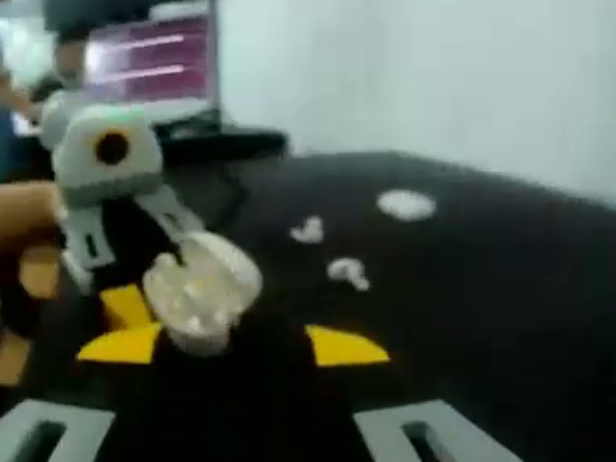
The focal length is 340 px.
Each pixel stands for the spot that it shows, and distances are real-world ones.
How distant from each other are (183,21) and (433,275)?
770 mm

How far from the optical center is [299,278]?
0.24 meters

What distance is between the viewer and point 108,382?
6.9cm

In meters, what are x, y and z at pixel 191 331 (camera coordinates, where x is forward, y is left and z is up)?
(0.136, 0.048, -0.045)

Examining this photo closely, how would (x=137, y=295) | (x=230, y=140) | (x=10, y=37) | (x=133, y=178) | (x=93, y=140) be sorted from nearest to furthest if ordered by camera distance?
(x=137, y=295), (x=93, y=140), (x=133, y=178), (x=230, y=140), (x=10, y=37)

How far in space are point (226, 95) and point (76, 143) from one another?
2.26 meters

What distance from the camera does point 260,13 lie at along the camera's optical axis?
1.43 m

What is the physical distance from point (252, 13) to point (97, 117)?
5.634ft

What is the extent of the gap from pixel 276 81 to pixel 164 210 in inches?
55.08

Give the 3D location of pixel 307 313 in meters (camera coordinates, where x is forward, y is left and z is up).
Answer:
(0.201, -0.001, -0.050)

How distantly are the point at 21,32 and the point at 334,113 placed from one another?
106.04 inches

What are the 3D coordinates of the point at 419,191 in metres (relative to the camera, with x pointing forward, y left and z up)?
(0.472, -0.163, 0.051)

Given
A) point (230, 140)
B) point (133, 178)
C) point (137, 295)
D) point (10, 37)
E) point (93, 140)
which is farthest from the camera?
point (10, 37)

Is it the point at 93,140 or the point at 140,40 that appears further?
the point at 140,40

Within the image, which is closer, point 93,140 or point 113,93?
point 93,140

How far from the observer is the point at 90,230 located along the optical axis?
18.5cm

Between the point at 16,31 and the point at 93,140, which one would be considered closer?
the point at 93,140

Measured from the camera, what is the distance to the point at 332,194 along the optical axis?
454 millimetres

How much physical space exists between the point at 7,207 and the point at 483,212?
20.14 inches

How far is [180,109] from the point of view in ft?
2.19

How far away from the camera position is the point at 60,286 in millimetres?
204

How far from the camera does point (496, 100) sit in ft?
1.85

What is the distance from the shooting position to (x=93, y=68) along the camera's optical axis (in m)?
0.69
